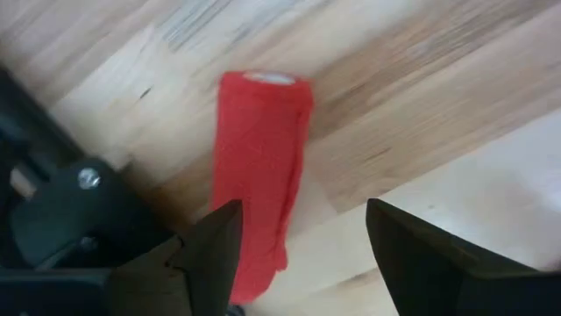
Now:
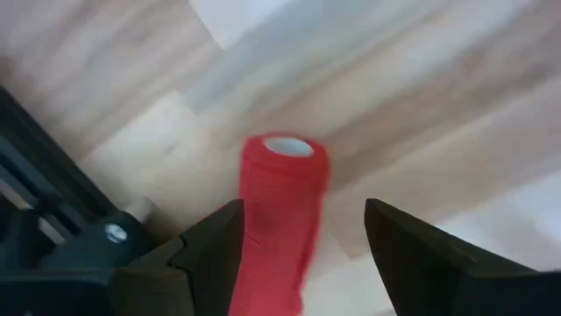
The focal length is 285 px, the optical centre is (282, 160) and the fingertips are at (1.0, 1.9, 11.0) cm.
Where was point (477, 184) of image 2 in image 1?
[467, 129]
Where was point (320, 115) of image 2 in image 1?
[304, 52]
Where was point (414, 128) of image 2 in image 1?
[404, 66]
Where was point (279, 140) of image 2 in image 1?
[261, 73]
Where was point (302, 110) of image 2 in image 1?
[286, 46]
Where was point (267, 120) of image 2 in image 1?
[250, 58]
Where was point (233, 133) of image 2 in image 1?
[213, 73]
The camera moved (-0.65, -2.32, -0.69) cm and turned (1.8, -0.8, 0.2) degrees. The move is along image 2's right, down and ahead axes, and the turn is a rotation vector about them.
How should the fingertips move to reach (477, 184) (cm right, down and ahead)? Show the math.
Match in image 1: (467, 129)
Lens distortion: small
Without the rotation = (467, 129) rotated by (-1.8, 0.8, -0.2) degrees = (472, 137)
Parallax in y = 137 − 184 = -47 px
Pixels from centre = 137 − 160 = -23 px
Depth = (focal length × move down − pixels from centre × move ahead) ÷ parallax = (285 × (-2.32) − (-23) × (-0.69)) ÷ (-47) = (-661.2 − 15.87) ÷ (-47) = -677.07 ÷ (-47) = 14.4 cm
Right of the camera = (x − centre x) × depth ÷ focal length = (477 − 282) × 14.4 ÷ 285 = 9.9 cm
Down from the camera = (y − centre y) × depth ÷ focal length = (184 − 160) × 14.4 ÷ 285 = 1.2 cm
Offset = (right, down, depth) − fingertips = (9.9, 1.2, 14.4) − (1.0, 1.9, 11.0) = (8.9, -0.7, 3.4) cm
Would closing now pinch that exact spot? no
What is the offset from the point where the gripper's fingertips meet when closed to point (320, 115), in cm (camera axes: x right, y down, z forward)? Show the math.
Match in image 1: (304, 52)
Lens distortion: small
Without the rotation = (304, 52) rotated by (-1.8, 0.8, -0.2) degrees = (307, 62)
Parallax in y = 62 − 115 = -53 px
Pixels from centre = 62 − 160 = -98 px
Depth = (focal length × move down − pixels from centre × move ahead) ÷ parallax = (285 × (-2.32) − (-98) × (-0.69)) ÷ (-53) = (-661.2 − 67.62) ÷ (-53) = -728.82 ÷ (-53) = 13.8 cm
Right of the camera = (x − centre x) × depth ÷ focal length = (320 − 282) × 13.8 ÷ 285 = 1.8 cm
Down from the camera = (y − centre y) × depth ÷ focal length = (115 − 160) × 13.8 ÷ 285 = -2.2 cm
Offset = (right, down, depth) − fingertips = (1.8, -2.2, 13.8) − (1.0, 1.9, 11.0) = (0.8, -4.1, 2.8) cm
Would closing now pinch that exact spot? no
